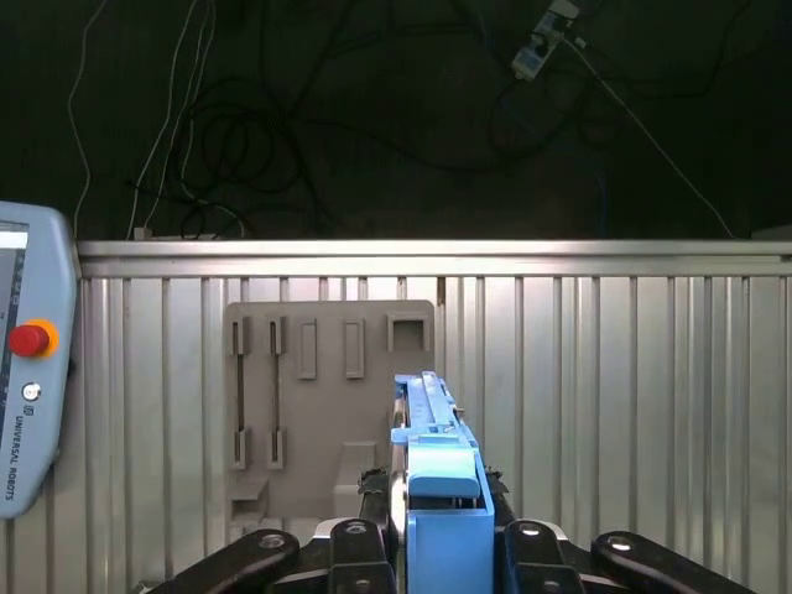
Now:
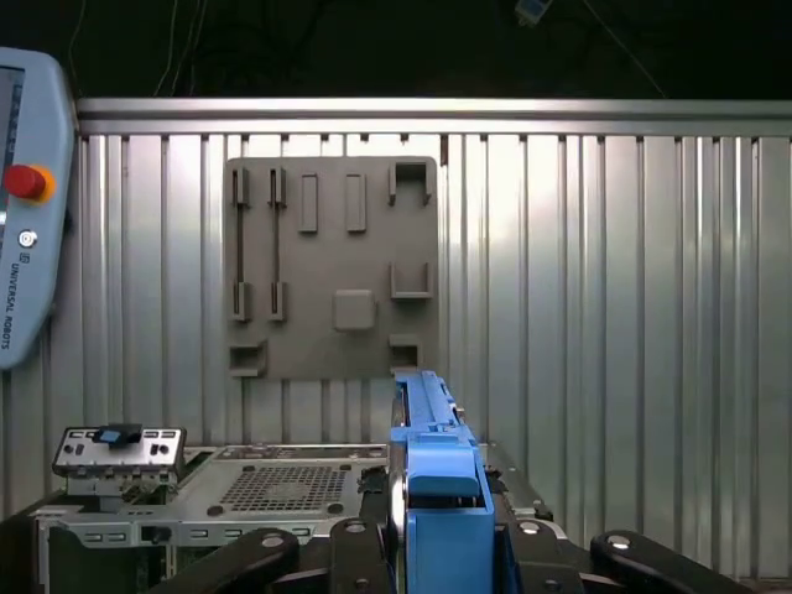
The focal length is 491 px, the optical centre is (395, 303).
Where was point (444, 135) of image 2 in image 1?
[441, 277]
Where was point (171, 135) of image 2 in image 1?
[172, 278]
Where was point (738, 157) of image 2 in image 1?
[729, 293]
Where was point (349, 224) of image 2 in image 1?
[348, 371]
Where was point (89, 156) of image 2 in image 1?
[91, 298]
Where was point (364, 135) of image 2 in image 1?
[362, 278]
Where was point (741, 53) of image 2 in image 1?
[735, 107]
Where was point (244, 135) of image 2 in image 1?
[243, 278]
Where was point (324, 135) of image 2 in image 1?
[323, 278]
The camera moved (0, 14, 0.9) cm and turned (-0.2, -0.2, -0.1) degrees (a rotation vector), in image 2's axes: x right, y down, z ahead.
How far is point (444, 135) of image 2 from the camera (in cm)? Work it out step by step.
In image 1: (441, 277)
Lens distortion: small
With the camera's turn undone = (441, 277) rotated by (0.2, 0.2, 0.1) degrees = (443, 275)
Parallax in y = 275 − 135 = 140 px
Pixels from centre = 275 − 303 = -28 px
Depth = (focal length × move down − pixels from centre × move ahead) / parallax = (491 × 14 − (-28) × 0.9) / 140 = (6874 − (-25.2)) / 140 = 6899.2 / 140 = 49.3 cm
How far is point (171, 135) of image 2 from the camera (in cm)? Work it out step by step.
In image 1: (172, 278)
Lens distortion: small
With the camera's turn undone = (172, 278) rotated by (0.2, 0.2, 0.1) degrees = (174, 276)
Parallax in y = 276 − 135 = 141 px
Pixels from centre = 276 − 303 = -27 px
Depth = (focal length × move down − pixels from centre × move ahead) / parallax = (491 × 14 − (-27) × 0.9) / 141 = (6874 − (-24.3)) / 141 = 6898.3 / 141 = 48.9 cm
